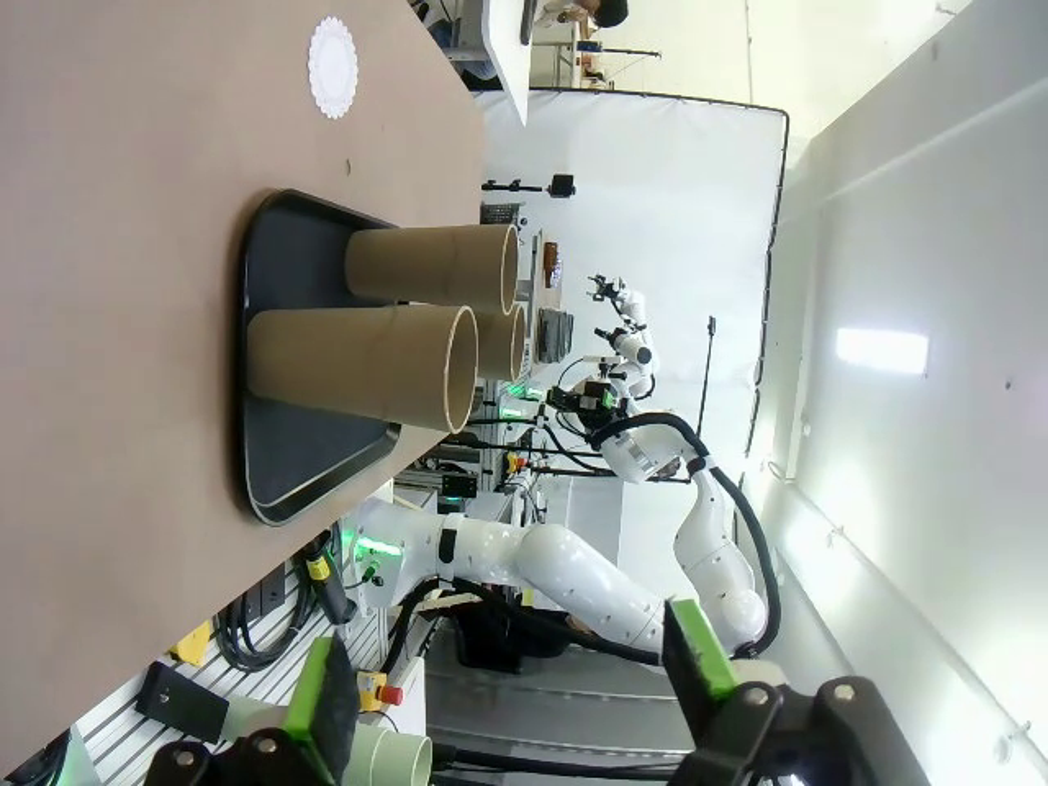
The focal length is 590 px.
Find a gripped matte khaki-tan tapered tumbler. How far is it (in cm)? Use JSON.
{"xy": [398, 364], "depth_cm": 36.4}
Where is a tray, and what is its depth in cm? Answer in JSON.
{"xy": [300, 451], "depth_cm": 49.5}
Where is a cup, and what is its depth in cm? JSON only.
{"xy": [500, 331], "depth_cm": 60.4}
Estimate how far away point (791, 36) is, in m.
4.185
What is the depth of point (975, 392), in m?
1.821
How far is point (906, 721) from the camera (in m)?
1.825
